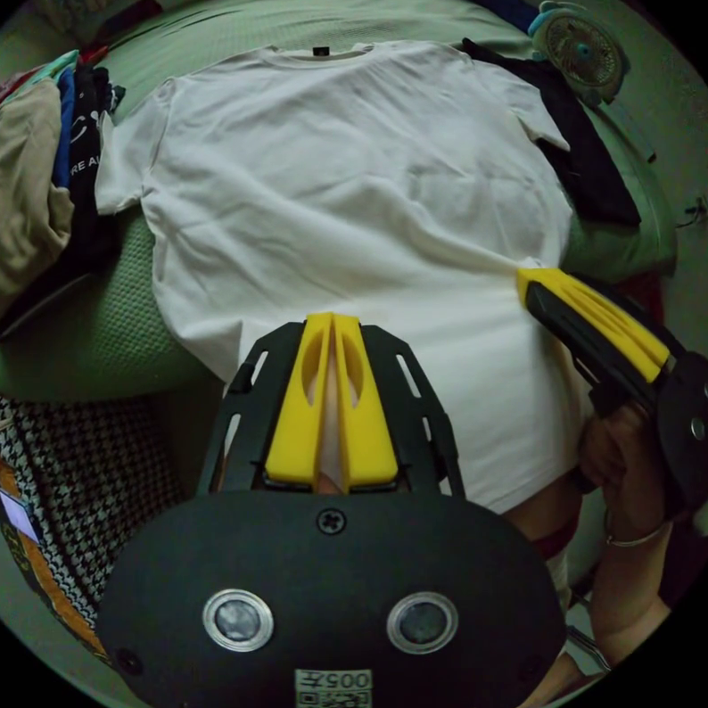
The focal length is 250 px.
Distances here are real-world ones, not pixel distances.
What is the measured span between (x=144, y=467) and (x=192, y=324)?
0.570 m

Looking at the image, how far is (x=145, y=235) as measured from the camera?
0.184 m

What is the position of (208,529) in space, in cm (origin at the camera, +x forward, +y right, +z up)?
(4.4, -3.2, -4.1)

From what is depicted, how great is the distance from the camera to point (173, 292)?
0.621 ft

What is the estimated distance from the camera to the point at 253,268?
7.63 inches

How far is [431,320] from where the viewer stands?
0.198 meters

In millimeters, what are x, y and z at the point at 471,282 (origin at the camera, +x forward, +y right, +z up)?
(210, 108, 64)

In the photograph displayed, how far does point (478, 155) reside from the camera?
209mm

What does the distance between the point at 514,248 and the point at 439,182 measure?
10.4 centimetres

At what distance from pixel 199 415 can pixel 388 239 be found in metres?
0.697

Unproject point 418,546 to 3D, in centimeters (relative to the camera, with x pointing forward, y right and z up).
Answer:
(4.6, 1.5, -4.3)

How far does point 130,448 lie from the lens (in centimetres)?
43.2

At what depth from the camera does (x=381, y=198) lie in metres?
0.198

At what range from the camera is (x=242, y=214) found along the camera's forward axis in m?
0.190

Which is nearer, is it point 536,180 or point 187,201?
point 187,201

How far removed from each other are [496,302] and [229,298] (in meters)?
0.237

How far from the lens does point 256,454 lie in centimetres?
6.6

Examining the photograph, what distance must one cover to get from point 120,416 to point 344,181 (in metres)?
0.673

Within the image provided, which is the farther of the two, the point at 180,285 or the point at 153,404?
the point at 153,404

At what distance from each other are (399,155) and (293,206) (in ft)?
0.395

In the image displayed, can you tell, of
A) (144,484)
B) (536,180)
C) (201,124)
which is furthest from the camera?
(144,484)

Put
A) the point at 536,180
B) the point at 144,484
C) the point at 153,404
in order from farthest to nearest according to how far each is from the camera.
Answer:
the point at 153,404 → the point at 144,484 → the point at 536,180

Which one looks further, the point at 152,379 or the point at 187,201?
the point at 152,379
